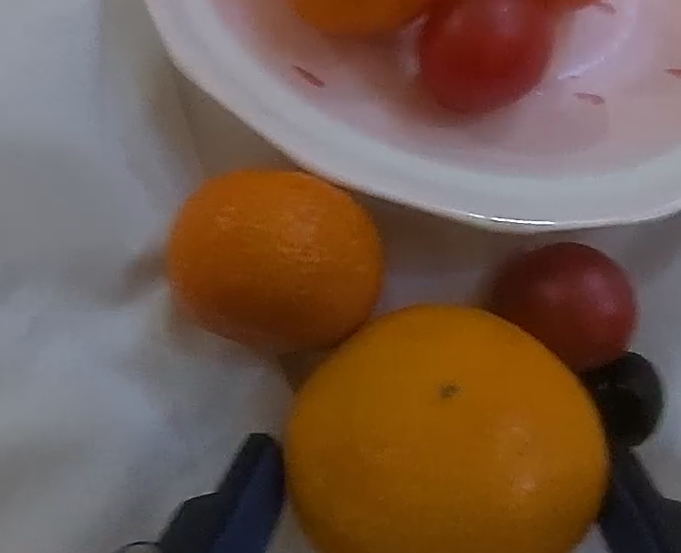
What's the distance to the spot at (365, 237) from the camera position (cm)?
10.9 cm

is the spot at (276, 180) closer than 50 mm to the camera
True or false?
false

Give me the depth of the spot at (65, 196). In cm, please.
12.2 cm

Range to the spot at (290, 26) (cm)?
13.2 cm

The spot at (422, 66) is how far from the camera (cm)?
12.5 cm

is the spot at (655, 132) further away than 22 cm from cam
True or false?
false

